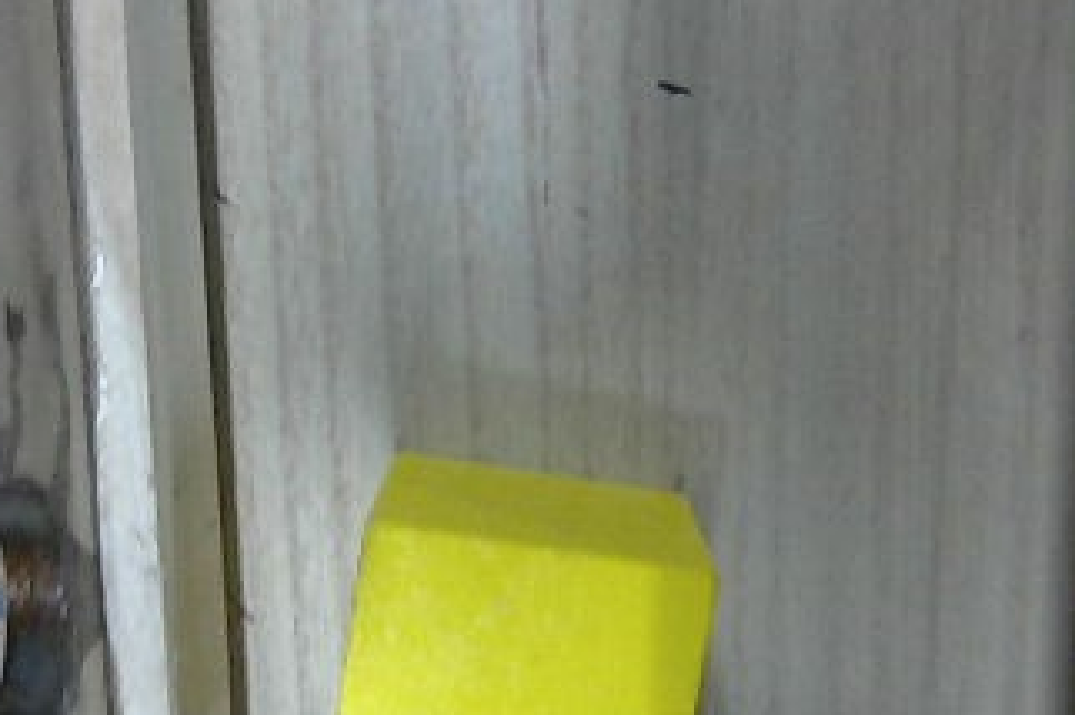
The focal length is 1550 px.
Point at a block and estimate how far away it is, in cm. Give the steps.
Pixel: (529, 639)
Endpoints: (349, 653), (696, 706)
Size in pixels = sqrt((696 - 349)**2 + (706 - 653)**2) = 351 px
Actual size ~ 4.8 cm
Depth = focal length * actual size / size in pixels = 1550 * 4.8 / 351 = 21.2 cm
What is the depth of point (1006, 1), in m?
0.245
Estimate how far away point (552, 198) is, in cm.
25.0
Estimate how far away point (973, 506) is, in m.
0.256
